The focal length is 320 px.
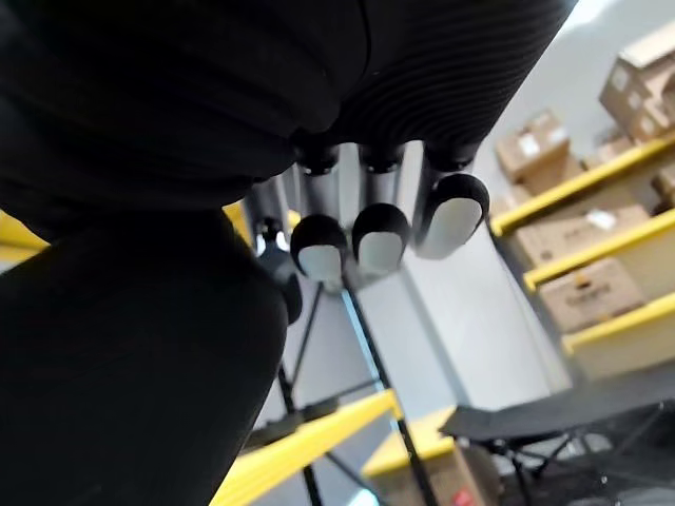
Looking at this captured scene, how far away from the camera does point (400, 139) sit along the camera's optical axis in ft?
0.308

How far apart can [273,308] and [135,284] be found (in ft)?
0.118

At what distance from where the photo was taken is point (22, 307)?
0.246ft

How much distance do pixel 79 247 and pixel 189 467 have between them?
0.197 ft

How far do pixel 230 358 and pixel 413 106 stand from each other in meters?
0.080

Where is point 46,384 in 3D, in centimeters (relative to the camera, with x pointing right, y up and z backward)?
(-5.9, -2.4, -6.5)

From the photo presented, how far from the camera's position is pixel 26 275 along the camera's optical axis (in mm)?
80

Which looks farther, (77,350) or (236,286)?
(236,286)

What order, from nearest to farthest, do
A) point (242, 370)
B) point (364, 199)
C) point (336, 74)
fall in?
point (336, 74) < point (242, 370) < point (364, 199)

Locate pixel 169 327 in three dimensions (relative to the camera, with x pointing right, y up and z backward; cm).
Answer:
(-3.7, -1.4, -7.4)

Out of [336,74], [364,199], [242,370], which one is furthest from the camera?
[364,199]

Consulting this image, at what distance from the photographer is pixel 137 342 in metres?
0.069

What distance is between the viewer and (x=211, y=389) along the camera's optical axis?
0.081 m

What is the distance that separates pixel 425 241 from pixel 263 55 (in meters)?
0.093

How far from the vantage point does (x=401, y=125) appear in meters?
0.087

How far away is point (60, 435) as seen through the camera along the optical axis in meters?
0.069

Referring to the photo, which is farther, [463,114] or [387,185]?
[387,185]

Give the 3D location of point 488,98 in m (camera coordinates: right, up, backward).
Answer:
(0.039, 0.042, -0.080)

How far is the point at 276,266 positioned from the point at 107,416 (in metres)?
0.081

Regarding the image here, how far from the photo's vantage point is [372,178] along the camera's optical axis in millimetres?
113

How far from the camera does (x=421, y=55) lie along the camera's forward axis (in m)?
0.066

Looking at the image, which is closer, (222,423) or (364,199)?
(222,423)

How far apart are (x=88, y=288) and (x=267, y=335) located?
46 mm
